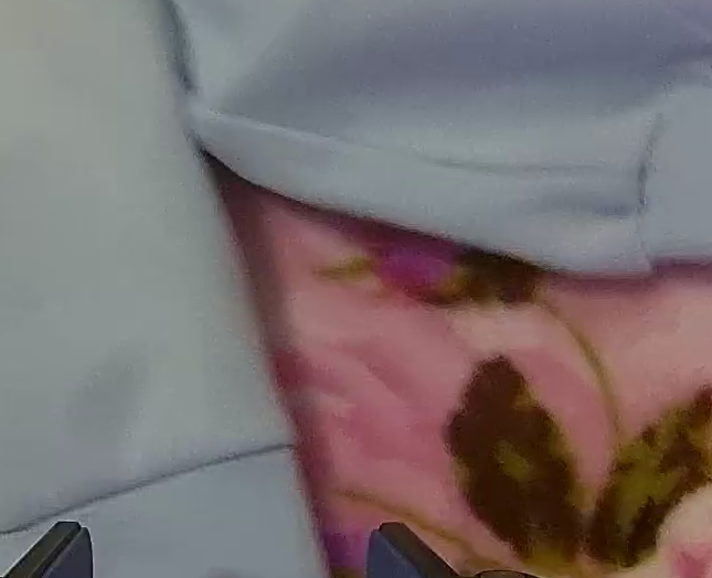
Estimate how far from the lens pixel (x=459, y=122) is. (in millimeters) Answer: About 197 millimeters.
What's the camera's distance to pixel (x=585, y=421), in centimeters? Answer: About 19.9 centimeters.
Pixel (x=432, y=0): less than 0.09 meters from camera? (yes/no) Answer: No.
